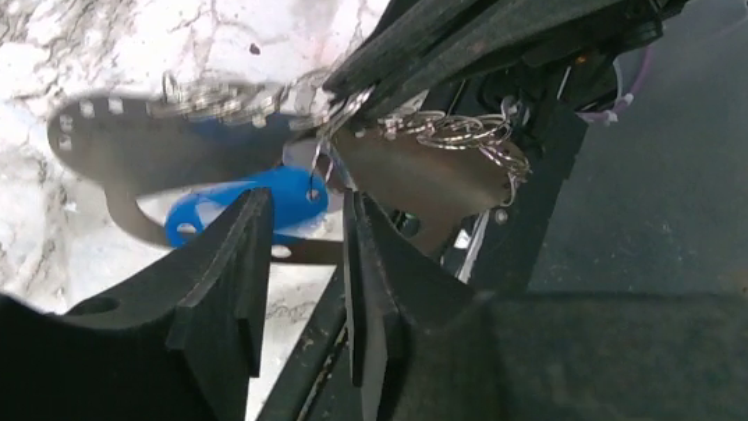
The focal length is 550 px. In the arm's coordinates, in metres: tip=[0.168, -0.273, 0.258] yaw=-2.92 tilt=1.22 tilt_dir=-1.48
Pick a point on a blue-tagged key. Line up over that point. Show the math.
Blue-tagged key: at (297, 190)
Where the gripper would land: (300, 206)
Offset right in the image ≈ -0.001 m
Offset up in the image ≈ 0.004 m
Image right, in the arm's axes = (cos(yaw), sin(yaw)) = (cos(-2.92), sin(-2.92)) = (-0.976, -0.220)
Image up, in the arm's axes = (-sin(yaw), cos(yaw)) = (0.220, -0.976)
Move = offset right × image right + offset up × image up = -0.001 × (-0.976, -0.220) + 0.004 × (0.220, -0.976) = (0.002, -0.004) m
Goal = tip + move = (0.168, -0.273) + (0.002, -0.004) = (0.170, -0.277) m
Distance to move = √(0.002² + (-0.004)²) = 0.004 m
Lined up to begin with (within 0.02 m)? 0.004 < 0.02, so yes
